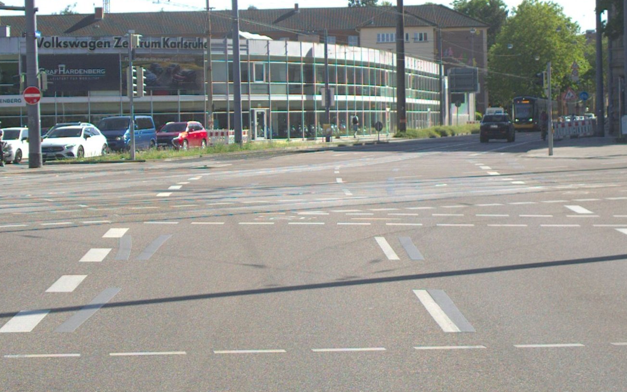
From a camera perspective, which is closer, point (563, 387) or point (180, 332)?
point (563, 387)

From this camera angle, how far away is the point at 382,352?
11234 millimetres

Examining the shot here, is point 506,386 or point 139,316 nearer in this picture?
point 506,386

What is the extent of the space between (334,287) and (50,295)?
2.66 meters

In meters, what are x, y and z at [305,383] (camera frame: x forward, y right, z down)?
(9.98, -0.05, 1.12)

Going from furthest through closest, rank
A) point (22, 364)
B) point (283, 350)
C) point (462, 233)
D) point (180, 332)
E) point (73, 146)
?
point (73, 146) → point (462, 233) → point (180, 332) → point (283, 350) → point (22, 364)

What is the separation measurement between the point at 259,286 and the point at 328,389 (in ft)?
19.7

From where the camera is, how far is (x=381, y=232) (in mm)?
21942

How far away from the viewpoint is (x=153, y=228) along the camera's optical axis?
22.4 m

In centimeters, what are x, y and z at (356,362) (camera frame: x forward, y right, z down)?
(1081, 28, 108)

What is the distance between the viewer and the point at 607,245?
2008cm

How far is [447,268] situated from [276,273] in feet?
6.09

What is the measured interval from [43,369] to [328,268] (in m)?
7.22

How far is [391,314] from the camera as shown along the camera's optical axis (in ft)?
44.2

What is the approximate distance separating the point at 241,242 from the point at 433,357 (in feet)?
30.5

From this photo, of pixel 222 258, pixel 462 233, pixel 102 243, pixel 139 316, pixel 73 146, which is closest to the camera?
pixel 139 316

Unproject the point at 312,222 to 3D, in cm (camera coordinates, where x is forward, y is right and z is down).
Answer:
(2333, -1, 37)

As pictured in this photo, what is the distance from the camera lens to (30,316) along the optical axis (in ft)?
44.0

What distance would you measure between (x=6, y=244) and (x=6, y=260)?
1770 mm

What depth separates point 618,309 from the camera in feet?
46.2

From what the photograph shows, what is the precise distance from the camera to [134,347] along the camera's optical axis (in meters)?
11.5

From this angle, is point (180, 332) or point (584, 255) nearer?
point (180, 332)

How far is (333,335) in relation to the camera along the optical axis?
12.4m
